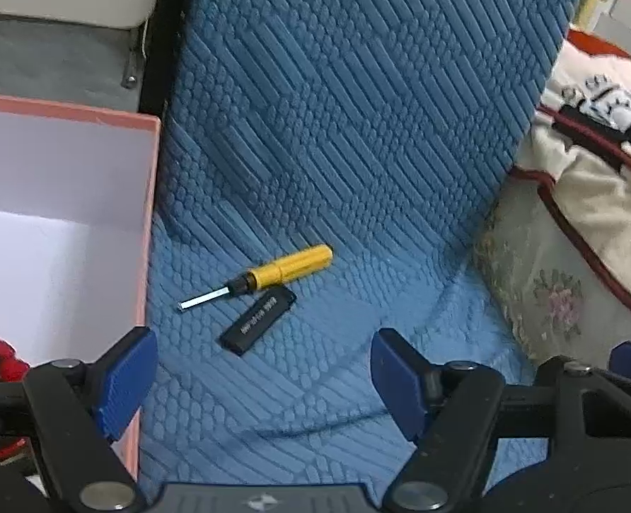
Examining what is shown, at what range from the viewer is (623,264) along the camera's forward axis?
1.458 feet

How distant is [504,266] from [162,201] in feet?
1.231

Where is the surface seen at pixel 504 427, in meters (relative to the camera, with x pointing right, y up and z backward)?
(0.036, -0.033, -0.093)

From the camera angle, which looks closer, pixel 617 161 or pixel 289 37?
pixel 289 37

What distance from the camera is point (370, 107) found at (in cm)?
47.7

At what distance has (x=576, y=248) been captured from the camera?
49.2 cm

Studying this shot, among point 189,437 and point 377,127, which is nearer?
point 189,437

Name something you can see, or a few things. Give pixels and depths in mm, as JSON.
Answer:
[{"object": "blue quilted cover", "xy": [371, 54], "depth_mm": 446}]

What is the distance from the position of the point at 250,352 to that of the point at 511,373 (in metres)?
0.262

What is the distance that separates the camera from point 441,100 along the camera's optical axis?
19.44 inches

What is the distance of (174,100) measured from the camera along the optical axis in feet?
1.378

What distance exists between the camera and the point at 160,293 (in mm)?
436

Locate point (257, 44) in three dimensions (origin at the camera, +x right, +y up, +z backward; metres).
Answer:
(-0.045, 0.172, -0.406)

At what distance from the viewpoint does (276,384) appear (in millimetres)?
409

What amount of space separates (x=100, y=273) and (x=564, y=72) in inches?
23.59

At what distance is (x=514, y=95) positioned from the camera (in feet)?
1.660

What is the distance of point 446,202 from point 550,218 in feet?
0.384

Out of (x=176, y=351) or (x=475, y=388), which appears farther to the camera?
(x=176, y=351)
